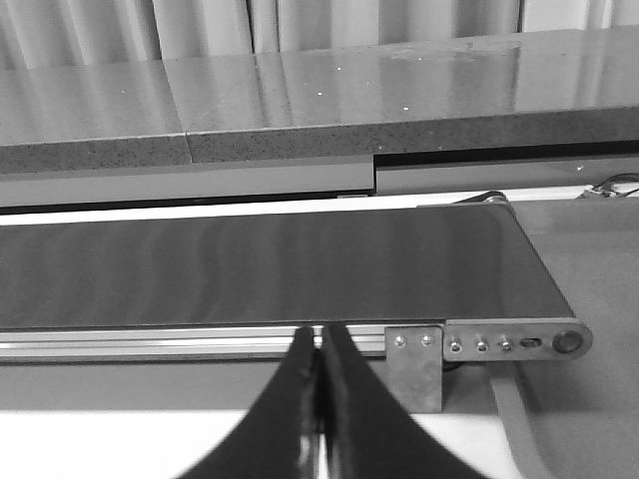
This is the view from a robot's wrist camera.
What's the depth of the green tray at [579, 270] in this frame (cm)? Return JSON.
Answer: {"result_cm": 43}
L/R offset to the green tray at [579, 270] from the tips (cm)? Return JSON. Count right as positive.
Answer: {"right_cm": 23}
